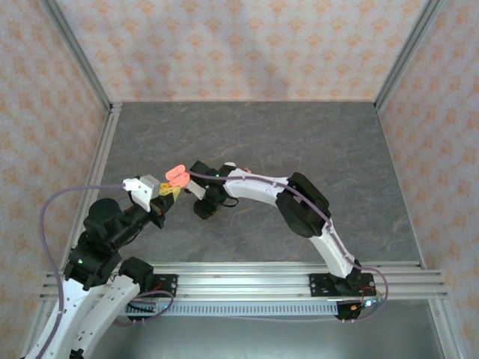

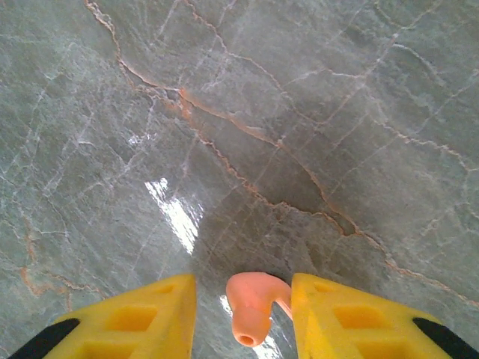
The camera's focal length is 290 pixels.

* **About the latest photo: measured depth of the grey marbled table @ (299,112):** 9.1 centimeters
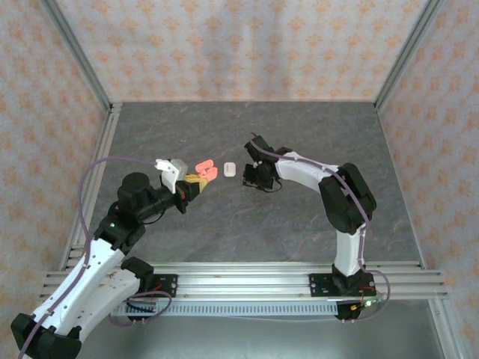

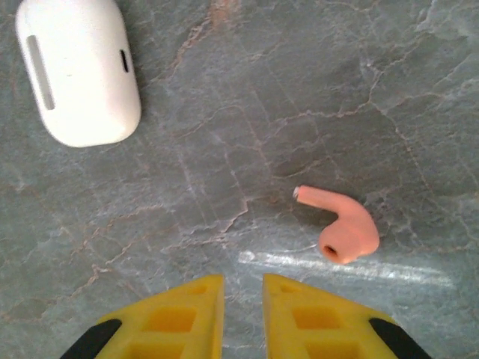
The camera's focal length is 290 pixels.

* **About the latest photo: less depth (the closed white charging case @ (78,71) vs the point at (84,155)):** the closed white charging case @ (78,71)
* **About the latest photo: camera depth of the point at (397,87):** 8.8 centimeters
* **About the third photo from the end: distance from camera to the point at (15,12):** 10.8 centimeters
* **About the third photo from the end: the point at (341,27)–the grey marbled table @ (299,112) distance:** 2.7 centimeters
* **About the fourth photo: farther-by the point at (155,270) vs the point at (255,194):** 3.2 centimeters
